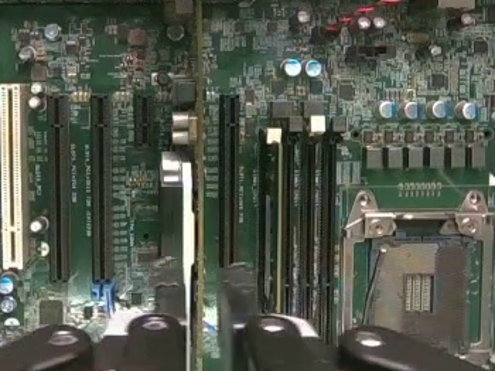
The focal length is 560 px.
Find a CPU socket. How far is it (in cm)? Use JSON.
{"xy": [422, 285], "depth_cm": 27.6}
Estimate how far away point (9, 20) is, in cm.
26.5
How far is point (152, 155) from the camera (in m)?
0.270
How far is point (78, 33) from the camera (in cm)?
26.6
